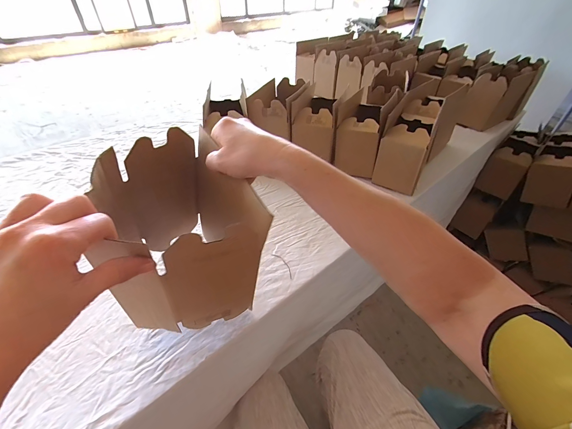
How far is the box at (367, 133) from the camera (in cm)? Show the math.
Edges: (396, 88), (362, 178)
Physical size ≈ 27.1 cm
Apparent size = √((396 - 362)² + (178 - 88)²) = 96 px
Focal length ≈ 270 px
Depth = focal length × physical size / apparent size = 270 × 27.1 / 96 = 76.2 cm
